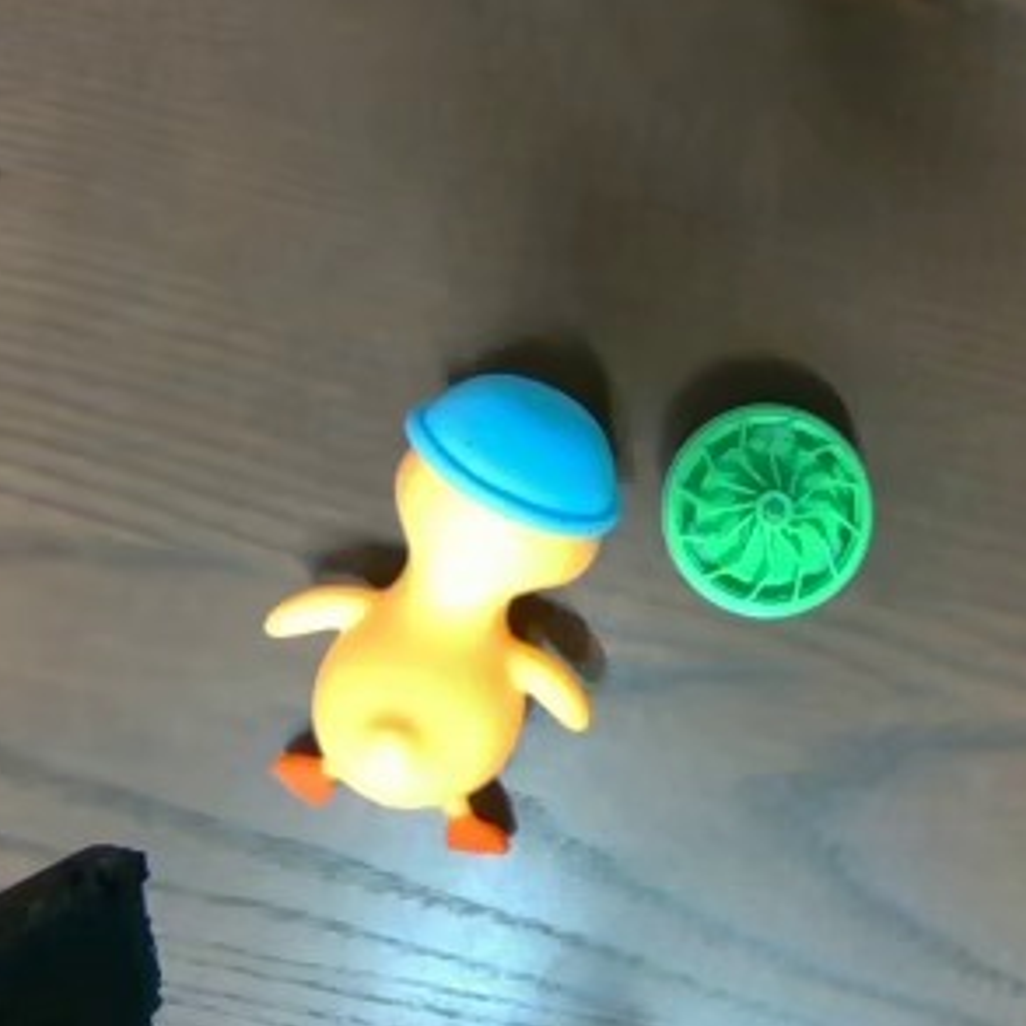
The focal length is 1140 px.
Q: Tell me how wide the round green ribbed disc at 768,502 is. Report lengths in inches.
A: 1.9
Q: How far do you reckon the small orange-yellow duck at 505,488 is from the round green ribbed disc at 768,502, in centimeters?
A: 6.4
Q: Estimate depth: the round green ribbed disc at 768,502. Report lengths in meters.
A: 0.274
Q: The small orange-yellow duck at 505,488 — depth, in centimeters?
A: 25.1
